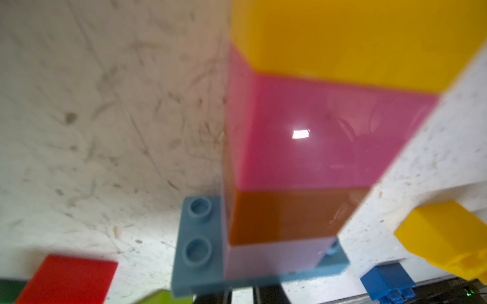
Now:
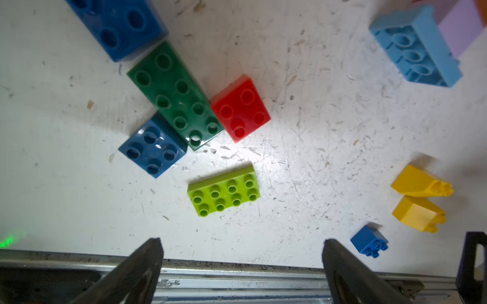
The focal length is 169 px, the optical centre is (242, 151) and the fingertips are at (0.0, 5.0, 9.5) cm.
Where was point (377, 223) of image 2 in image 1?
[395, 259]
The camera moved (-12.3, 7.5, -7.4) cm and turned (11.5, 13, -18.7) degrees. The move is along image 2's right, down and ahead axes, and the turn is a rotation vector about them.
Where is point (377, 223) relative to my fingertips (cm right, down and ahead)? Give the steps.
Match in image 1: (395, 259)
Lens distortion: small
Corrected for the turn = (395, 259) rotated by (-11.5, -13, 18.7) degrees = (310, 334)
Disparity in y = 334 - 223 = 111 px
Pixels from centre = 334 - 151 = 183 px
Depth = (focal length * move down - pixels from centre * move ahead) / disparity = (169 * 7.5 - 183 * (-7.4)) / 111 = (1267.5 - (-1354.2)) / 111 = 2621.7 / 111 = 23.6 cm
Right of the camera: about 18.9 cm
Down from the camera: about 9.3 cm
From the fingertips = (right, down, depth) - fingertips = (18.9, 9.3, 23.6) - (0.0, 5.0, 9.5) = (18.9, 4.3, 14.1) cm
Between the fingers? no
